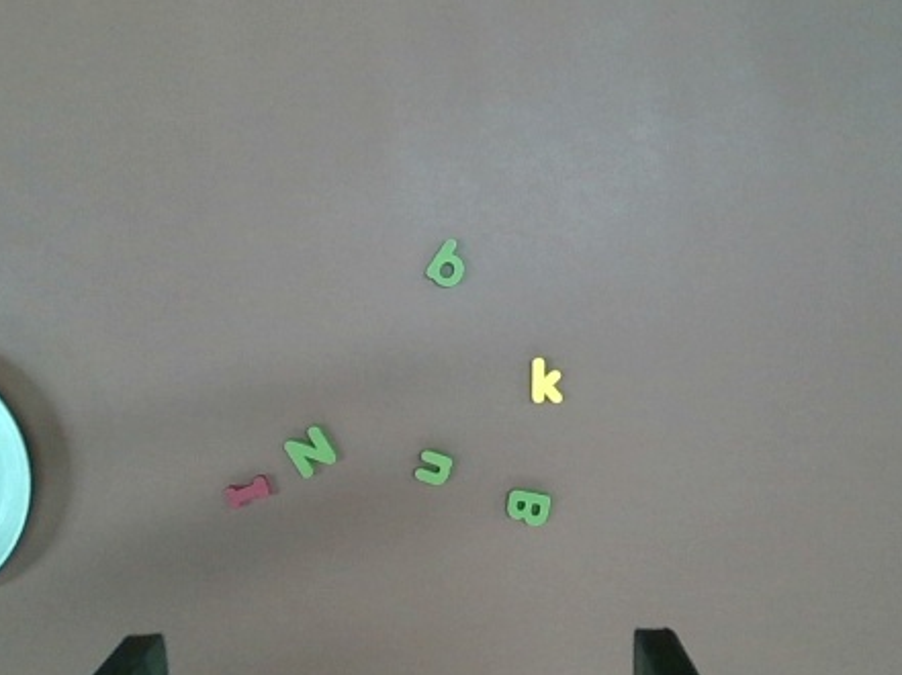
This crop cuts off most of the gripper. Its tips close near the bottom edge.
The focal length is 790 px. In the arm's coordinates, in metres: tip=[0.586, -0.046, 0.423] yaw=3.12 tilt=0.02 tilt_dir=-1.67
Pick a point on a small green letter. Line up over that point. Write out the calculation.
Small green letter: pixel (446, 264)
Where the gripper would land: (433, 382)
Gap right in the picture ~ 0.011 m
Gap up in the picture ~ 0.087 m
Picture right, in the arm's axes = (cos(yaw), sin(yaw)) = (cos(3.12), sin(3.12)) = (-1.000, 0.022)
Picture up, in the arm's axes = (-sin(yaw), cos(yaw)) = (-0.022, -1.000)
Move = gap right * picture right + gap up * picture up = 0.011 * (-1.000, 0.022) + 0.087 * (-0.022, -1.000) = (-0.013, -0.087) m
New position = tip + move = (0.586, -0.046) + (-0.013, -0.087) = (0.573, -0.133) m
Length of the move = sqrt((-0.013)**2 + (-0.087)**2) = 0.088 m
Lined up to begin with (within 0.02 m)? 0.088 >= 0.02, so no
